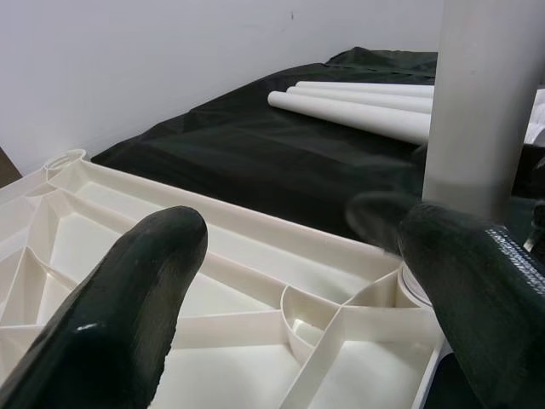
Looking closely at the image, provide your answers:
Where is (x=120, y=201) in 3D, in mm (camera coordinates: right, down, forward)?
(-172, 2, 371)

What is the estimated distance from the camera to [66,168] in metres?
0.428

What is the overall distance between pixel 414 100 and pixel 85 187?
16.64 inches

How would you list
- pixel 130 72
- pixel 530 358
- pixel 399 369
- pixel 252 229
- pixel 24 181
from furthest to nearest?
pixel 130 72
pixel 24 181
pixel 252 229
pixel 399 369
pixel 530 358

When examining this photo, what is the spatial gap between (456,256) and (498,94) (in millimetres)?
100

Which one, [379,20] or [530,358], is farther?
[379,20]

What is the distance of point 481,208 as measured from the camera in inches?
6.48

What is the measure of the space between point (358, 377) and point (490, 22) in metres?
0.173

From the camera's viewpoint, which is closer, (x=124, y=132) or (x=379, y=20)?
(x=124, y=132)

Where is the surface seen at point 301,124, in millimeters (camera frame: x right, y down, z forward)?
(33, -109, 497)

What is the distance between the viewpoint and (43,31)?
422 millimetres

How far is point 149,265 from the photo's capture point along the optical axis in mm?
67

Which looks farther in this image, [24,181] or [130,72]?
[130,72]

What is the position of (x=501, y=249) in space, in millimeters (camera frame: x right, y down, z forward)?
(43, 10, 66)

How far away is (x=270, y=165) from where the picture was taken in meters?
0.400

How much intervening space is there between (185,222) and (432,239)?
0.062 m

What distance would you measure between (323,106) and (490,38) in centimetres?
36.5

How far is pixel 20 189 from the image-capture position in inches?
15.73

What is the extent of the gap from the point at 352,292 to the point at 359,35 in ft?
2.426

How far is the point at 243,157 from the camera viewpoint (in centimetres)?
42.5

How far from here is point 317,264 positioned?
256 millimetres

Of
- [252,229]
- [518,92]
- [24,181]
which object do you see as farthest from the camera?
[24,181]

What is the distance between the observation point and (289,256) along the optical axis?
0.883 feet
